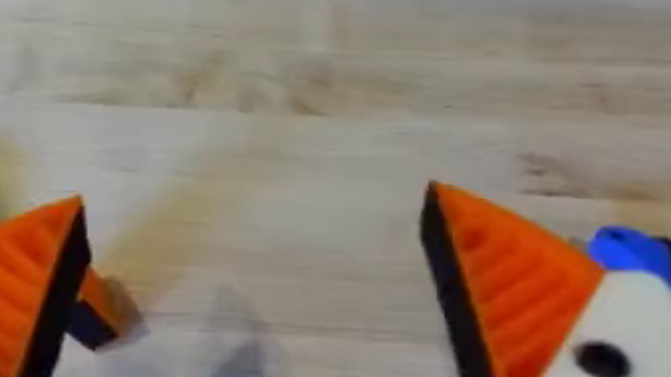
Looking through the camera, point (x=362, y=127) is about 17.9 in away.
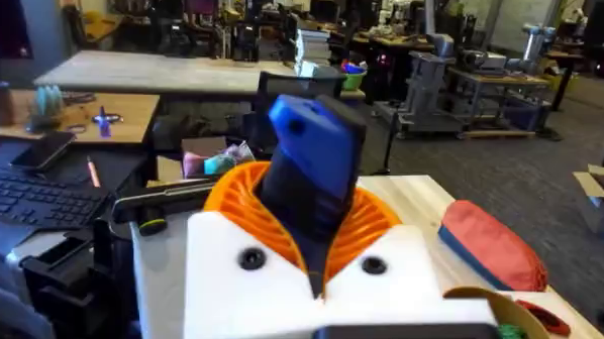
Looking through the camera, point (x=385, y=26) is about 206.0 in away.
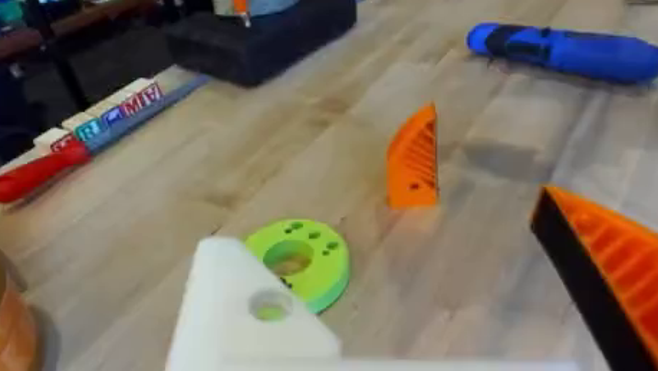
Looking through the camera, point (x=371, y=6) is about 32.9 in away.
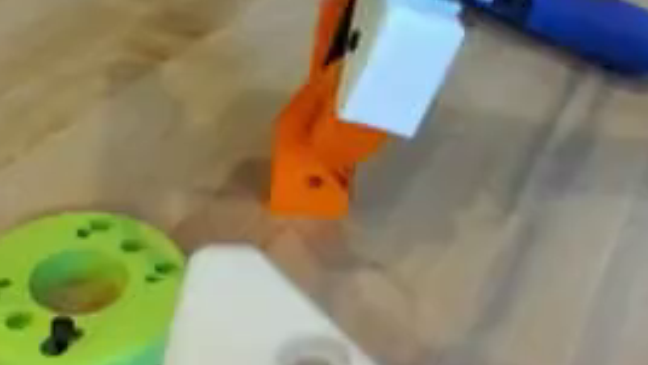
Looking through the camera, point (x=47, y=211) is about 16.6 in away.
